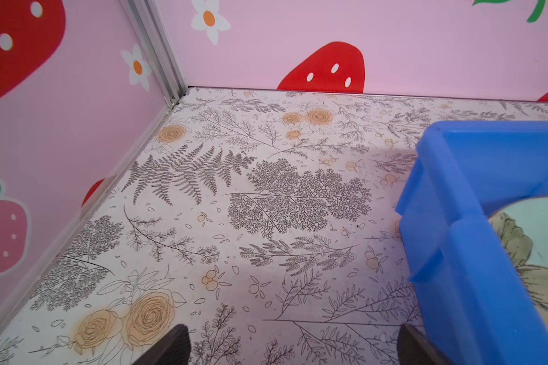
the plastic bin near (484, 165) offset from fingertips along pointing direction:
9.9 cm
the plastic bin near (484, 165) left or right of hand:
right
Own-frame vertical gripper shift toward the plastic bin near (484, 165):
up
